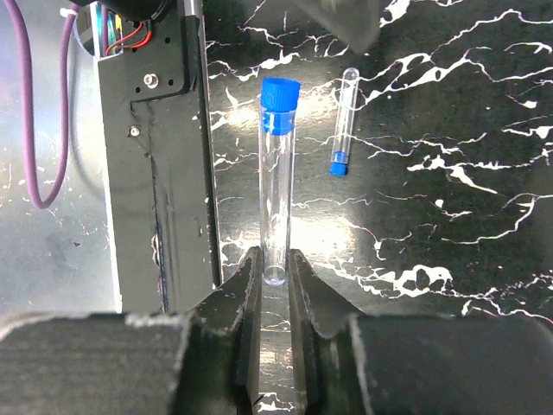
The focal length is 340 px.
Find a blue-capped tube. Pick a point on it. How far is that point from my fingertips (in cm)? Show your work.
Where the fingertips would meet: pixel (275, 255), depth ~ 14.9 cm
Blue-capped tube: pixel (279, 91), depth ~ 10.6 cm
Forward = object depth - fingertip depth = 10.6 - 14.9 = -4.3 cm
Right of the fingertips ~ 0.2 cm
Down from the fingertips ~ -5.7 cm
Distance = sqrt(forward**2 + right**2 + down**2) = sqrt((-4.3)**2 + 0.2**2 + (-5.7)**2) = 7.1 cm
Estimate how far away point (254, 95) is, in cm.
30.6
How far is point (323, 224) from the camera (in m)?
0.293
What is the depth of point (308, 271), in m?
0.112
